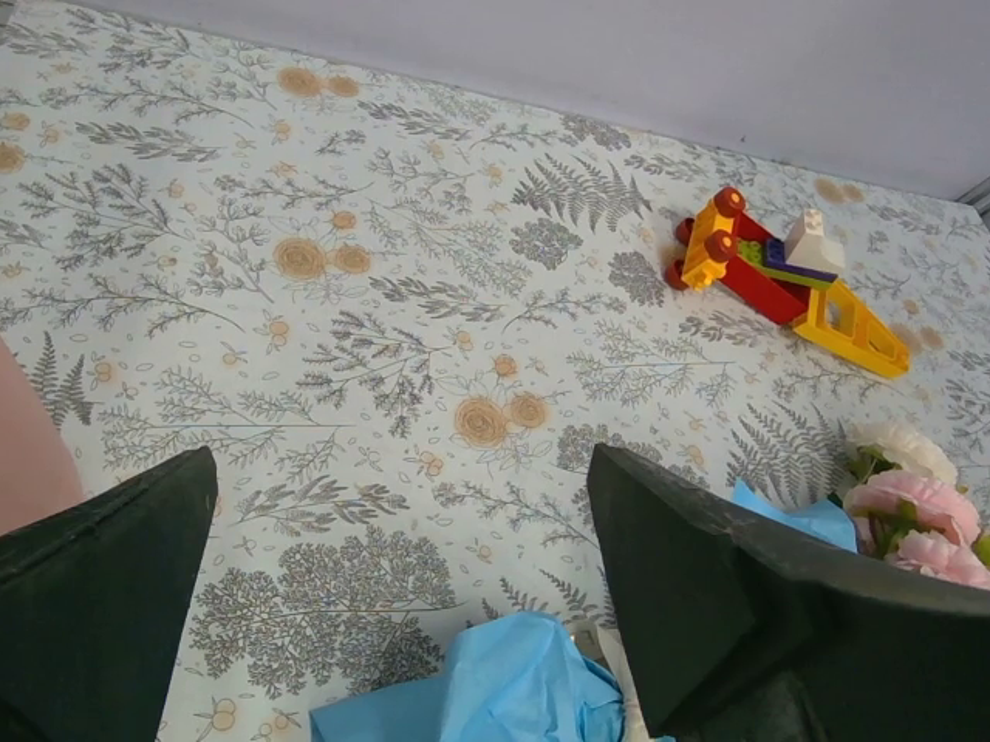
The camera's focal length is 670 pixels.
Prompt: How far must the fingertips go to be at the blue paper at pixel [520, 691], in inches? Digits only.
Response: 9.4

